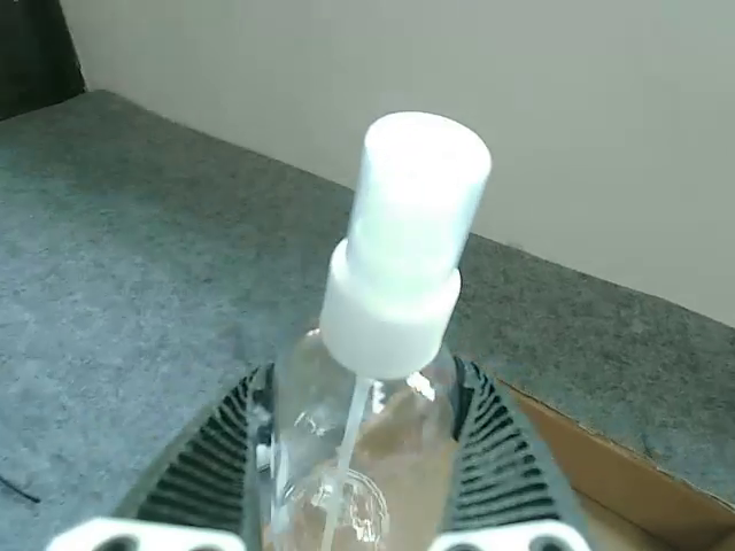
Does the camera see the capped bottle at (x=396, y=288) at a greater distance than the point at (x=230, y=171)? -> No.
